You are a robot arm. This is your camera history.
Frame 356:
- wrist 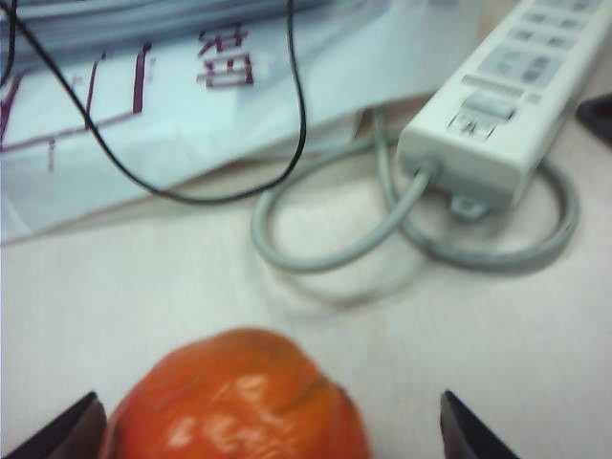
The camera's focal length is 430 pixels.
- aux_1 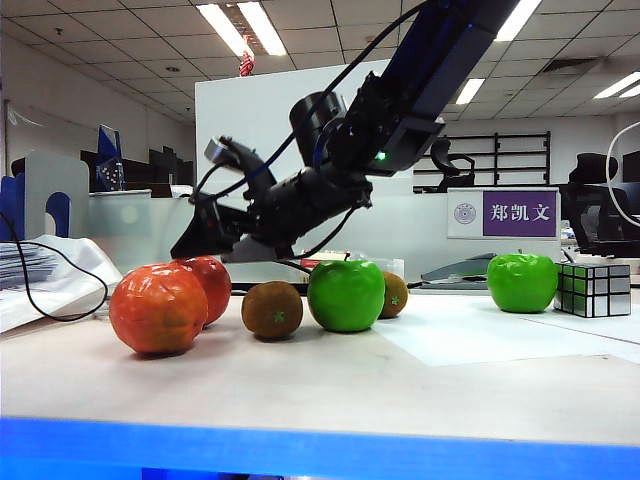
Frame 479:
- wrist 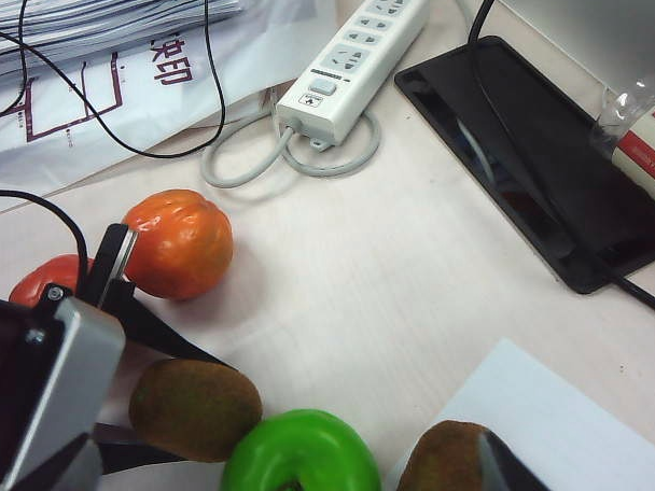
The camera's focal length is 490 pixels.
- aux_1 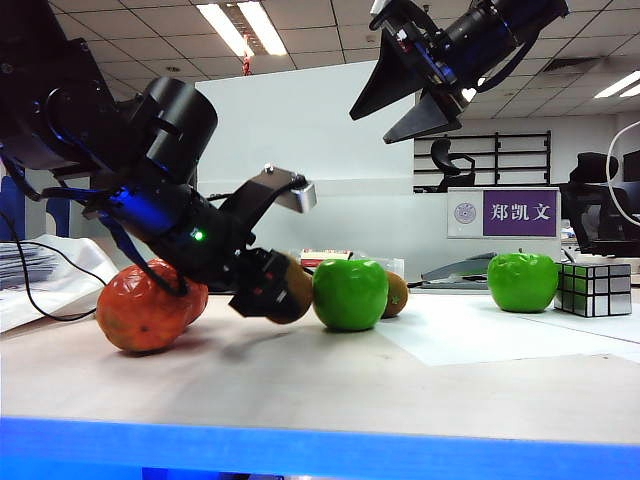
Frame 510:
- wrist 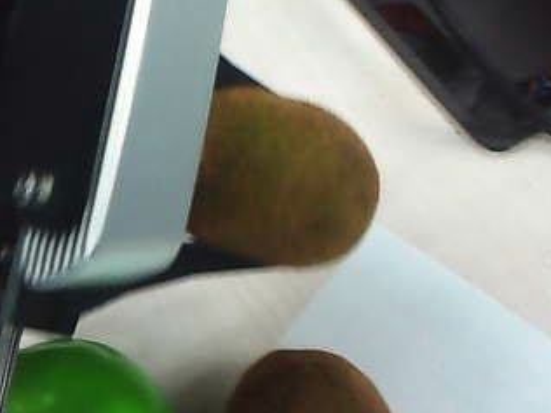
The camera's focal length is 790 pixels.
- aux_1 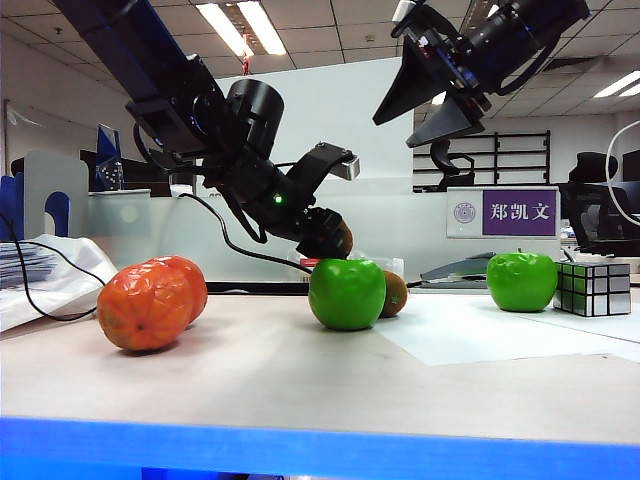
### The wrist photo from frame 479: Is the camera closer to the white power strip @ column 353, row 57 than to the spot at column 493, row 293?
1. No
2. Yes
1

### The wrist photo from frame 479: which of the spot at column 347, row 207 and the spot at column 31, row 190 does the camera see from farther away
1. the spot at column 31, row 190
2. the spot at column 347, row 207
1

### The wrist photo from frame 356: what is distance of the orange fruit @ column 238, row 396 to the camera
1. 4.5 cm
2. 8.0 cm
2

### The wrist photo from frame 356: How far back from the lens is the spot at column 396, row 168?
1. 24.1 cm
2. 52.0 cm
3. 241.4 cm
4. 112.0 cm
1

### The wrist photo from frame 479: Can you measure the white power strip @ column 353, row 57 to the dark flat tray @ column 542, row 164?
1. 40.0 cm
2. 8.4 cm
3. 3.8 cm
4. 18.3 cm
4

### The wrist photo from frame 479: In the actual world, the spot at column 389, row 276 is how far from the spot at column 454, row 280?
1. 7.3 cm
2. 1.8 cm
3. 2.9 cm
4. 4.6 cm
4

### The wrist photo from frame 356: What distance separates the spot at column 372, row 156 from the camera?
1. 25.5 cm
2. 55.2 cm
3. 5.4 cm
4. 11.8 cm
1

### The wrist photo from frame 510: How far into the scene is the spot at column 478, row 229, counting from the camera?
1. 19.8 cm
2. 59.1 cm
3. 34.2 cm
3

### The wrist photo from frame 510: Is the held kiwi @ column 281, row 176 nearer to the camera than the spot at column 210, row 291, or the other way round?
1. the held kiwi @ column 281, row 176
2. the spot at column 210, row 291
1

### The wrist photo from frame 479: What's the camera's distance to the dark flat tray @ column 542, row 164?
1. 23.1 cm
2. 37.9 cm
2

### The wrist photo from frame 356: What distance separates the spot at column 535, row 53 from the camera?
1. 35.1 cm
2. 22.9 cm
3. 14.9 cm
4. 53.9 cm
2

